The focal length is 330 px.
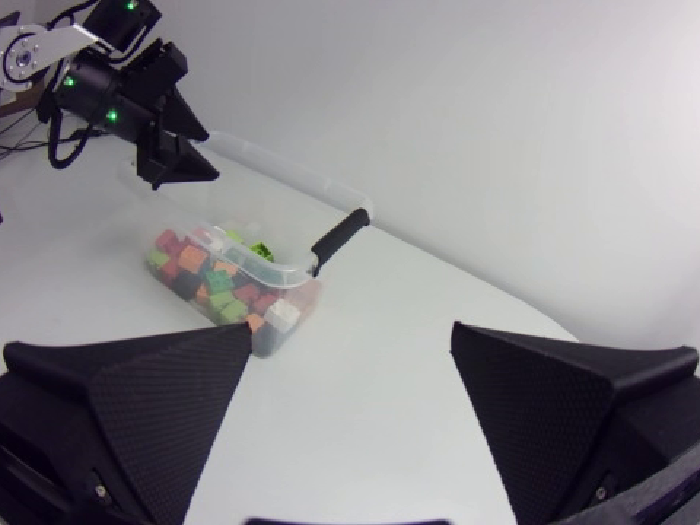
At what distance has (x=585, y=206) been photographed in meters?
0.49

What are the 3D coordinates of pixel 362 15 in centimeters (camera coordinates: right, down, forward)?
(2.1, -45.7, 49.0)

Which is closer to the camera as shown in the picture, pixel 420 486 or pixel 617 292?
pixel 420 486

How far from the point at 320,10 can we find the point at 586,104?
52.7 centimetres

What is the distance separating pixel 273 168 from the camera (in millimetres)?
432

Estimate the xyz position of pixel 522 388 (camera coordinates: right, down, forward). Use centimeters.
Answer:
(3.8, 2.9, 6.3)

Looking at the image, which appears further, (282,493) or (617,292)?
(617,292)

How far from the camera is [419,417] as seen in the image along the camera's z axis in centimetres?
37.8

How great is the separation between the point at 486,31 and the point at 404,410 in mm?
595

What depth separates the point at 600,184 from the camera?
0.46 metres

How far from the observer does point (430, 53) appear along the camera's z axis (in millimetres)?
485

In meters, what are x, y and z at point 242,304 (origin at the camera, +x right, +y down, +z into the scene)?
(-0.112, 0.044, 0.335)

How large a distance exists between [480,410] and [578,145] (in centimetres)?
57.0

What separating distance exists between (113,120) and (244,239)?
286 millimetres

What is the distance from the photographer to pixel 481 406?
0.08 meters

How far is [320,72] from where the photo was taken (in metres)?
0.59

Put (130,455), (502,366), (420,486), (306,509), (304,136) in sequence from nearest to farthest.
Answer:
(130,455) < (502,366) < (306,509) < (420,486) < (304,136)

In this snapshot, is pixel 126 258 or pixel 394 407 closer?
pixel 394 407

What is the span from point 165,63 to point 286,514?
1.450ft

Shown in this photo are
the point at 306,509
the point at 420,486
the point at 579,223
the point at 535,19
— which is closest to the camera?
the point at 306,509

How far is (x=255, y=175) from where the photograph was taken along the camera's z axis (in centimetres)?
44.8

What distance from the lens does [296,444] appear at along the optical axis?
318mm

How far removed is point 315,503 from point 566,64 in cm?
70.3
